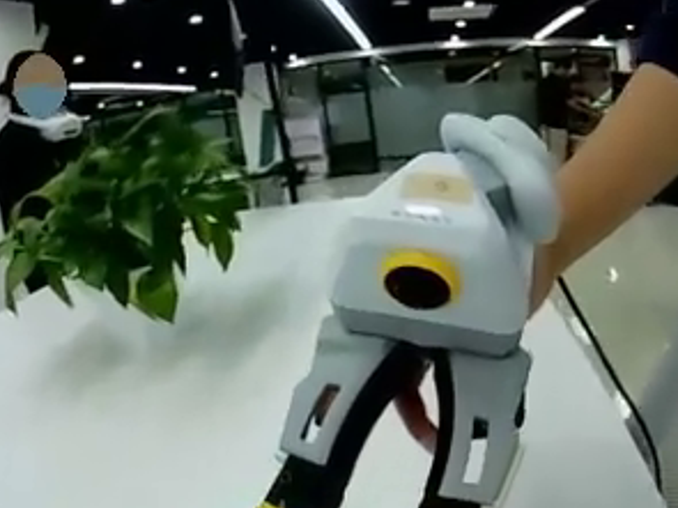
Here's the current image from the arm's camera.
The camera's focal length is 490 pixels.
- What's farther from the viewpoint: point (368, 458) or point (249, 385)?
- Point (249, 385).
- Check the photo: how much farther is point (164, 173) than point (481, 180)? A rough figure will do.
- 45 centimeters.
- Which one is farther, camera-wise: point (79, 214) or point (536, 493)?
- Point (79, 214).
